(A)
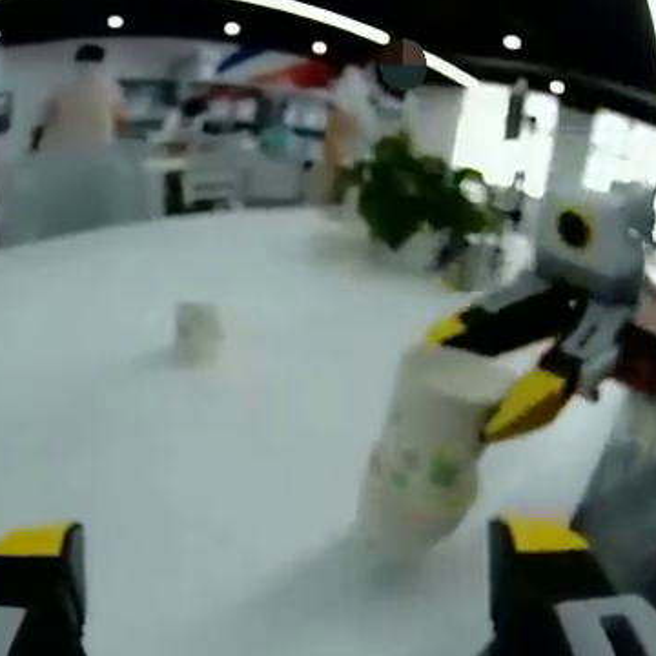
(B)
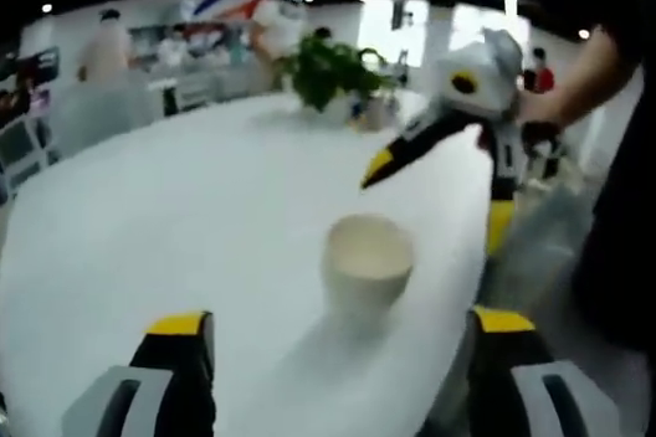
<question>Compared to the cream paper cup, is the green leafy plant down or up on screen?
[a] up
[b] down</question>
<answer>a</answer>
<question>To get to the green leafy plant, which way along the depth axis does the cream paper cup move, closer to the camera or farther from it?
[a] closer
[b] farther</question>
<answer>b</answer>
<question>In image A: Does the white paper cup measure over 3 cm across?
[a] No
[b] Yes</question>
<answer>b</answer>
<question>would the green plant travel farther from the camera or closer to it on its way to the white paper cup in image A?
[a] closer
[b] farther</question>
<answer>a</answer>
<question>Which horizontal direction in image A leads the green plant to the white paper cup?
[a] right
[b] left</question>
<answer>b</answer>
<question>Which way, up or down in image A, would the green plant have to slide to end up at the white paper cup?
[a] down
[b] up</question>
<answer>a</answer>
